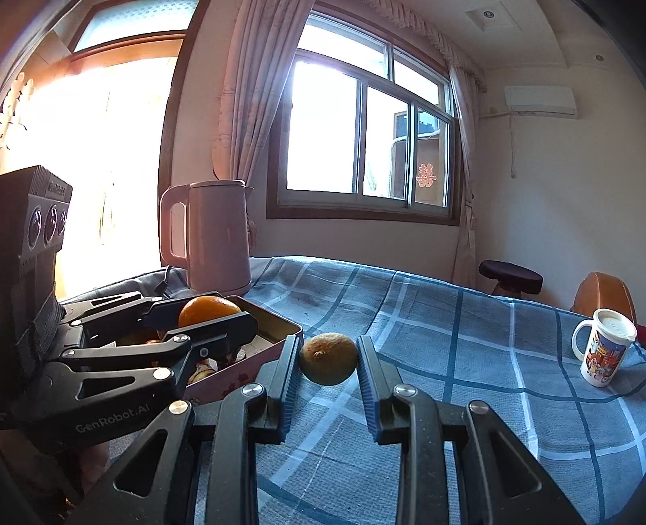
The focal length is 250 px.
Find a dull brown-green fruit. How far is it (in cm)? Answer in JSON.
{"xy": [328, 358], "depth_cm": 10.2}
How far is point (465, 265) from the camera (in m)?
2.14
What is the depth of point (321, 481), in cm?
13.8
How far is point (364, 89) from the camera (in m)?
1.31
